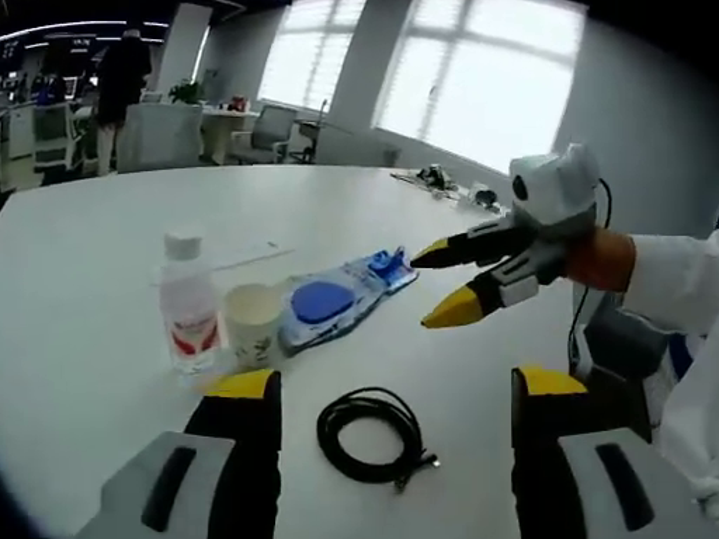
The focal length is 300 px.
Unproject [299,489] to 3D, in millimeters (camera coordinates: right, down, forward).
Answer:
(-61, 200, 211)

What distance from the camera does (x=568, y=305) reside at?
0.663 m

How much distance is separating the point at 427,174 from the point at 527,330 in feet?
4.334

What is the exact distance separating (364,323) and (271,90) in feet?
14.235

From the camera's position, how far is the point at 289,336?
14.41 inches

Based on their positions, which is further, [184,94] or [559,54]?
[184,94]

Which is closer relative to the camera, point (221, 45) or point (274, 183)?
point (274, 183)

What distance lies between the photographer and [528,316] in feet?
1.870

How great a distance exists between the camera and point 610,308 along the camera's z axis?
2.607 ft

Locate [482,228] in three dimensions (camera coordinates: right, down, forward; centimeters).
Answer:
(12.7, -4.2, 28.5)

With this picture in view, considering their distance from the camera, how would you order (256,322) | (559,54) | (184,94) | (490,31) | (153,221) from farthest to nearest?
(184,94)
(490,31)
(559,54)
(153,221)
(256,322)

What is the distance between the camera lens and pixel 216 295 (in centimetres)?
41.0

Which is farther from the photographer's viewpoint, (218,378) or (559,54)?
(559,54)

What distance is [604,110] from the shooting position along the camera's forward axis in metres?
1.387

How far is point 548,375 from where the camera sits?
9.1 cm

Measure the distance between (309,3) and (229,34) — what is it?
238.8 centimetres

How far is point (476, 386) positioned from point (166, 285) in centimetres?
39.0

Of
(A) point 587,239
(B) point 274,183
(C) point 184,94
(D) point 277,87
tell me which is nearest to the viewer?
(A) point 587,239

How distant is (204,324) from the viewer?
235mm

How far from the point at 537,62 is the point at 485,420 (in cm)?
258.6

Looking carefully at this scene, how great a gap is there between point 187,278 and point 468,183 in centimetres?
242.8

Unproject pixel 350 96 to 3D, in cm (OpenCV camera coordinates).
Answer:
(-14.4, -185.4, 280.4)

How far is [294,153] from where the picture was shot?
9.743 ft
